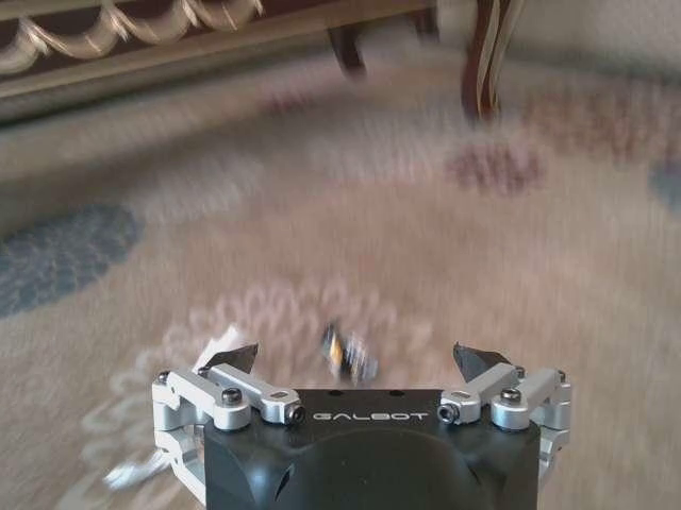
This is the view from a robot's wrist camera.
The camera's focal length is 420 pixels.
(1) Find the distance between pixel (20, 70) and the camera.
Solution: 626 millimetres.
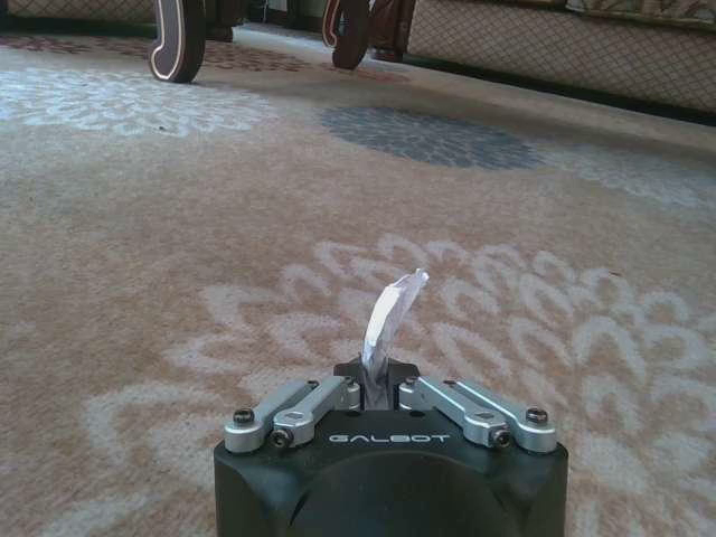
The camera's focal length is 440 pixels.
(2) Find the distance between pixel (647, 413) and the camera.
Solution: 227 millimetres.
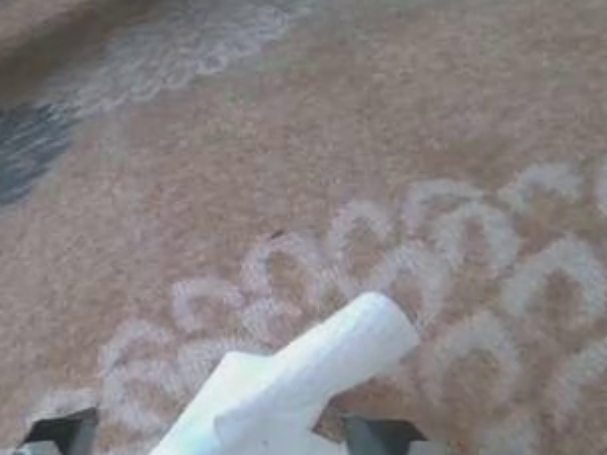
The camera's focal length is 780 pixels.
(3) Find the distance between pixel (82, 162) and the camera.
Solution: 608 millimetres.
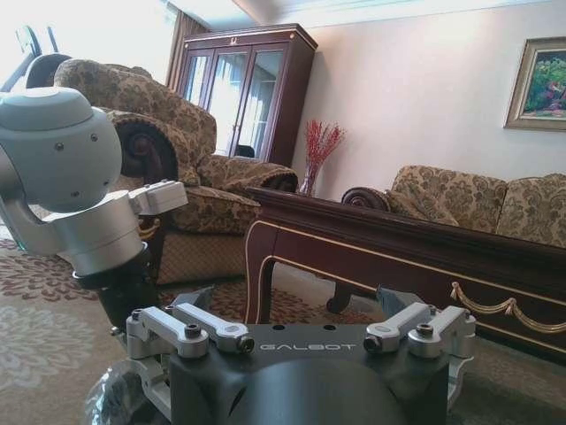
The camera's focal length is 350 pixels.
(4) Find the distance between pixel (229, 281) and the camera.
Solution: 1796 millimetres.
